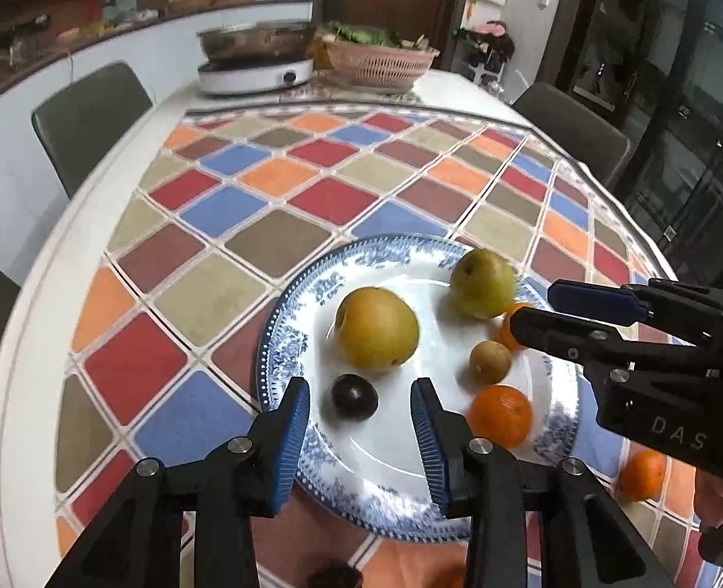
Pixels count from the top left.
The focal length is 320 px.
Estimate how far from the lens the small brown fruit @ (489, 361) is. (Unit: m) Maybe 0.179 m.
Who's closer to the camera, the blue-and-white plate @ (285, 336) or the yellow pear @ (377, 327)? The yellow pear, I think.
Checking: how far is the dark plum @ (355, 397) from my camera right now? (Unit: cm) It's 16.0 cm away.
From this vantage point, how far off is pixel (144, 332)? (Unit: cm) The depth is 18.9 cm.
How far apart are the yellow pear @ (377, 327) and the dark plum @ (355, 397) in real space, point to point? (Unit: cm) About 3.8 cm apart.
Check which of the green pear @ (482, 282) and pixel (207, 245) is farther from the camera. It would be pixel (207, 245).
